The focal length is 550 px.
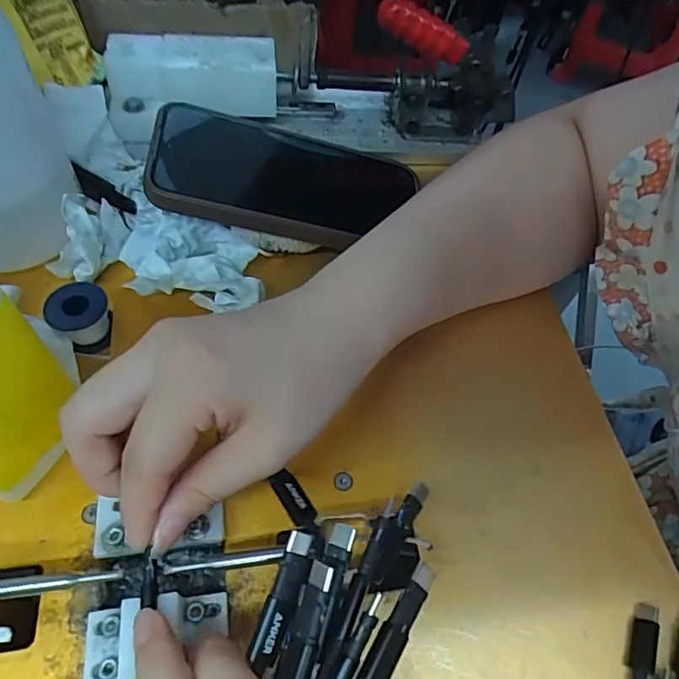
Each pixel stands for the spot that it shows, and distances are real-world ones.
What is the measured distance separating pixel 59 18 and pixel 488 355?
13.38 inches

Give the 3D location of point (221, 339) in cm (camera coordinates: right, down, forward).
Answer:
(-4.1, 0.0, 18.8)

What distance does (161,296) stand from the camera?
289mm

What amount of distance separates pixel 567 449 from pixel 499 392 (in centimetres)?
4.2

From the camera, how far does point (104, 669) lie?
0.195m

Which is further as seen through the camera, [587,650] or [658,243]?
[658,243]

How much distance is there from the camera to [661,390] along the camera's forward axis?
1.421ft

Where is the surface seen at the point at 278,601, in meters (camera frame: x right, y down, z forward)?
(-0.019, 0.083, 0.175)

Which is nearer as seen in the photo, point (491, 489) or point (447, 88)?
point (491, 489)

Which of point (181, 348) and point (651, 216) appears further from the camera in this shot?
point (651, 216)

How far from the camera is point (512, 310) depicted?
0.304m

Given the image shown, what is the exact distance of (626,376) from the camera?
46.3 cm

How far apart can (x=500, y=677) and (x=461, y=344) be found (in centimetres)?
15.0

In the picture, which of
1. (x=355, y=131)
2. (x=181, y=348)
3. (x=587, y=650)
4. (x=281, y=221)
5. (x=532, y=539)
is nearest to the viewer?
(x=181, y=348)

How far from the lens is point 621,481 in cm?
26.4

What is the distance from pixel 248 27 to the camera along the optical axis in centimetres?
39.1

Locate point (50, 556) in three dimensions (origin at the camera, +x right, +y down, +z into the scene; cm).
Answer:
(-12.0, 9.1, 22.9)

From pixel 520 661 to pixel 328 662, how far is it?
9.8 cm

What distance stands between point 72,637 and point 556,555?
204 millimetres

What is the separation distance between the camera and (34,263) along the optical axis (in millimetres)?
300

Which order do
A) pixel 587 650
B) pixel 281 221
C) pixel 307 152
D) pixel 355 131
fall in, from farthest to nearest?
pixel 355 131, pixel 307 152, pixel 281 221, pixel 587 650

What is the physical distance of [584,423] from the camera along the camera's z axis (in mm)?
278

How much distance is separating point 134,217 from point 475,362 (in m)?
0.215
